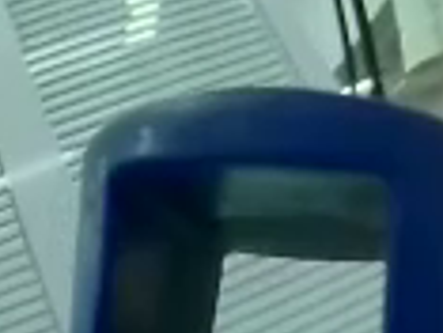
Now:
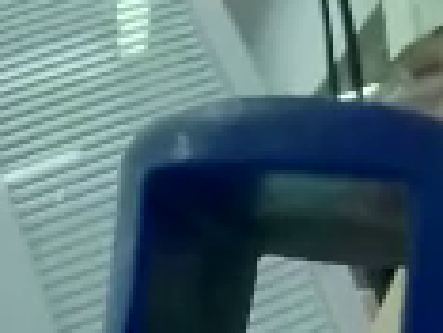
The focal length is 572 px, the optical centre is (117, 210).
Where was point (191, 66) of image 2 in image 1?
[244, 43]
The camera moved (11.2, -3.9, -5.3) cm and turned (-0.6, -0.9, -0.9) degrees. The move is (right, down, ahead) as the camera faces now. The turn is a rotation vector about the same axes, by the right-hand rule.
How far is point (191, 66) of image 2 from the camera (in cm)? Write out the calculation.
Match in image 1: (244, 43)
Lens distortion: too large to triangulate
Estimated depth ~ 104.0 cm
